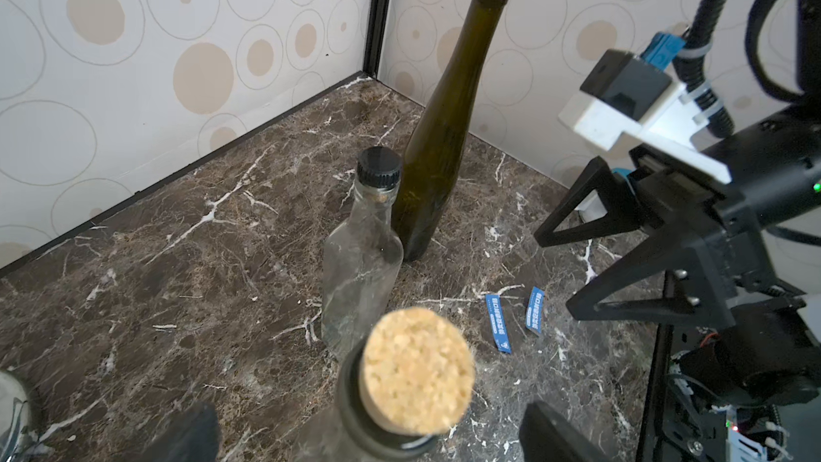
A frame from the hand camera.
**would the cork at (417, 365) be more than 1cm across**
yes

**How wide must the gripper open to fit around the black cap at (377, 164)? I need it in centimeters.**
roughly 2.7cm

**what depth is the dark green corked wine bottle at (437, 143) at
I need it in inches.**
The depth is 13.8in.

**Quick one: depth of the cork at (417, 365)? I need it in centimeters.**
It's about 6.4cm away.

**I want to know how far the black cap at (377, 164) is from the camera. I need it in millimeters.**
It's 203mm away.

